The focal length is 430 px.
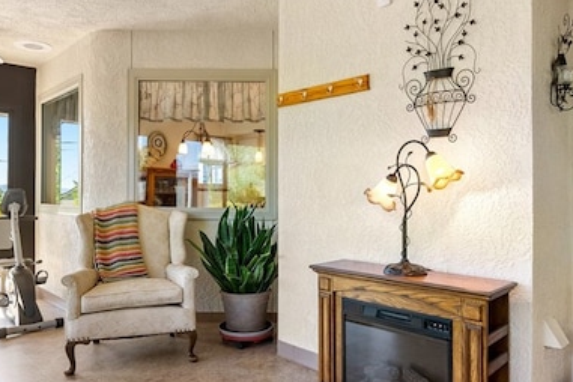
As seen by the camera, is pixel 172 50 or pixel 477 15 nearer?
pixel 477 15

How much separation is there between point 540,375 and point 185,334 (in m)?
2.35

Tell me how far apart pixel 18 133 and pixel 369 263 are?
4.34 metres

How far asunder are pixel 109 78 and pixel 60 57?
0.98 m

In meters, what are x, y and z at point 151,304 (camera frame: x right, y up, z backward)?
(-0.92, -0.77, -2.88)

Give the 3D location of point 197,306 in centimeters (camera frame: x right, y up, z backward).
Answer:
(-82, -106, -391)

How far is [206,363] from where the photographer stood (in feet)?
9.59

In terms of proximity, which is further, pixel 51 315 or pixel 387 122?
pixel 51 315

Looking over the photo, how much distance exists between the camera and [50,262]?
4.54 metres

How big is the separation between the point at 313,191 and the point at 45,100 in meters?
3.54

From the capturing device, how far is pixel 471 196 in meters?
2.19

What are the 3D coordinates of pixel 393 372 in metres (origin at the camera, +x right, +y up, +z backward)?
(0.54, -0.92, -2.16)

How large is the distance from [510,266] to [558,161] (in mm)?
631

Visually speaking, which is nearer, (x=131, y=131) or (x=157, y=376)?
(x=157, y=376)

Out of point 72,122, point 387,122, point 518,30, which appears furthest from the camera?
point 72,122

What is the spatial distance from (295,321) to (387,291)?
1033 millimetres

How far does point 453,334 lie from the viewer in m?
1.90

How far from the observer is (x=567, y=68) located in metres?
2.19

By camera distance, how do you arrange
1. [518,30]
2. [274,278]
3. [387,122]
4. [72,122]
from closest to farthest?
[518,30] → [387,122] → [274,278] → [72,122]

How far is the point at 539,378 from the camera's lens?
6.68 ft

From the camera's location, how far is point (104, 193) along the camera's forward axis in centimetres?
396

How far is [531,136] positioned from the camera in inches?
79.0

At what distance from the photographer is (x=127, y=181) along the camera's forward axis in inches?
157
